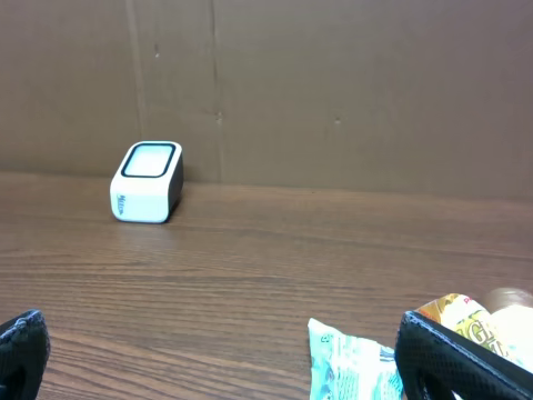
1. Which direction and how far sideways to align the fingertips with the teal packet @ (x=354, y=373) (millimetres)?
97 to the right
2. How far ahead, along the approach direction, is the teal packet @ (x=354, y=373) from the gripper fingers (millimetres)? Just the number.
112
